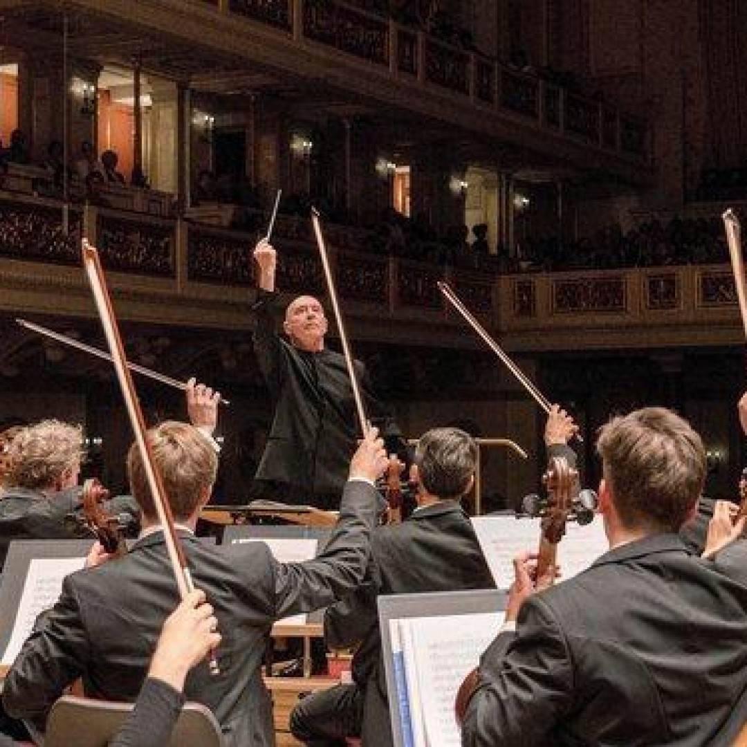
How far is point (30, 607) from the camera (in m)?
5.082
